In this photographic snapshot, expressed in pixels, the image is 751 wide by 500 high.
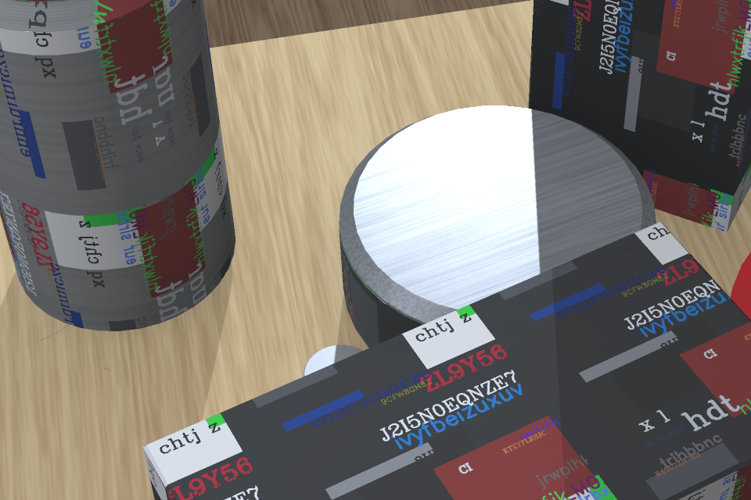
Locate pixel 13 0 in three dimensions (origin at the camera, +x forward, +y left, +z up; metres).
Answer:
(0.379, 0.082, 0.057)

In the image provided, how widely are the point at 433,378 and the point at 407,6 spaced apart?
169.1cm

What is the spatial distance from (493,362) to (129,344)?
0.14 meters

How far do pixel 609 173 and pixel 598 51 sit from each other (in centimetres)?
3.4

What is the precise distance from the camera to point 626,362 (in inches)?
14.32

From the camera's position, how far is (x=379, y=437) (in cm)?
35.2

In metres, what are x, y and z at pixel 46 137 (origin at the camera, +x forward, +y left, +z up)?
(0.404, 0.080, 0.027)

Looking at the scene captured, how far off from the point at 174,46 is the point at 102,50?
21mm

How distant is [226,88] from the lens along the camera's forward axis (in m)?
0.53

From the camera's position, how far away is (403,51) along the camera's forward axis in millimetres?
541

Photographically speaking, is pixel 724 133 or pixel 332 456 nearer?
pixel 332 456

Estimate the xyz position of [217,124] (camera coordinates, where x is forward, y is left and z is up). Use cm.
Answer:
(44.2, 4.2, 3.3)

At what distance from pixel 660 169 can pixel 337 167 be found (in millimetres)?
97

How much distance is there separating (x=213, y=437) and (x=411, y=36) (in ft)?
0.74

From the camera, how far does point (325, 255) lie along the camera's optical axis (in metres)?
0.48

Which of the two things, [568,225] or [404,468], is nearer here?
[404,468]

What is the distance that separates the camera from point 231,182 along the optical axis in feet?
1.65

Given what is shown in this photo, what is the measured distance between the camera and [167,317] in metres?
0.46

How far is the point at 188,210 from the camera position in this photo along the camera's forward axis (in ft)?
1.44

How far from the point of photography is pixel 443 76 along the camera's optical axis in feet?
1.75

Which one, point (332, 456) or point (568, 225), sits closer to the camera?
point (332, 456)
